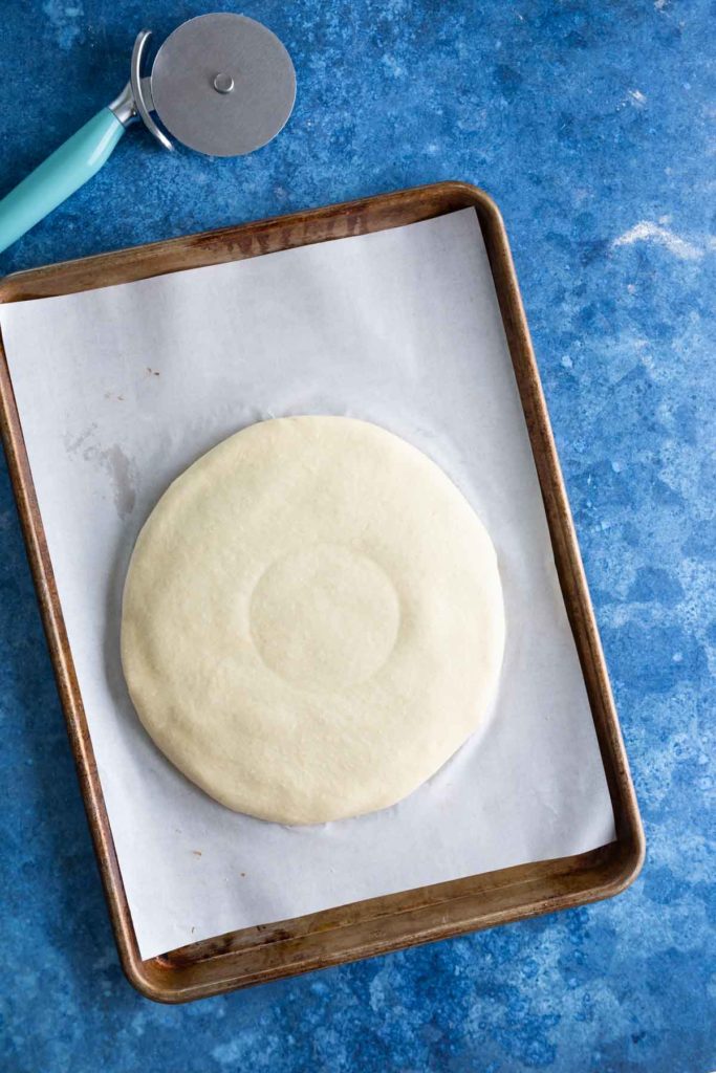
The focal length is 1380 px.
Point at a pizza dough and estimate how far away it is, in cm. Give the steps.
Position in the image: (311, 620)
Endpoints: (285, 819), (338, 417)
Size in pixels = √((338 - 285)² + (819 - 417)²) = 405 px
Physical size ≈ 25.8 cm
Distance from the camera = focal length · physical size / size in pixels = 1380 · 25.8 / 405 = 87.9 cm
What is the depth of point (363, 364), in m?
0.90
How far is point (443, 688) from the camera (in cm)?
87.8
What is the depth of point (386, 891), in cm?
89.2
